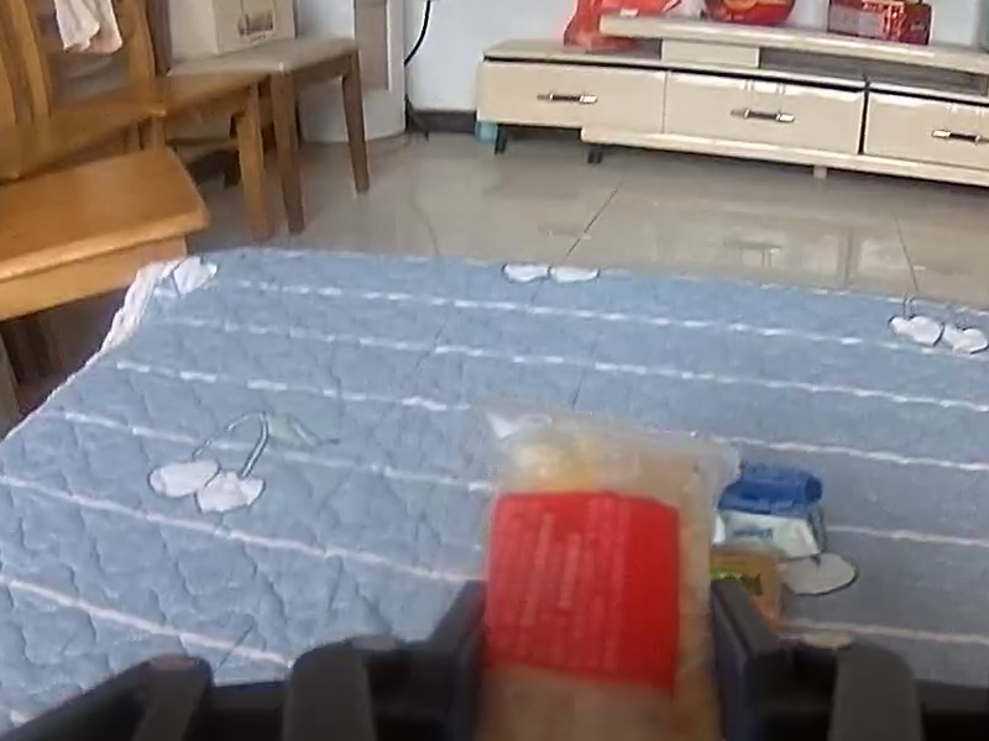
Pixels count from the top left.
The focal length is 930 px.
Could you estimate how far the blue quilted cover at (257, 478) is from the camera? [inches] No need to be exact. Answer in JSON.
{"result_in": 18}
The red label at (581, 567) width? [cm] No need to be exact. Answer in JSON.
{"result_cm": 3}
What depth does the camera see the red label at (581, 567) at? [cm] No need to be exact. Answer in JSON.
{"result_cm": 14}
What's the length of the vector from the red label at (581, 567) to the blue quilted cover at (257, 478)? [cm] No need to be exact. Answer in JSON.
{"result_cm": 36}
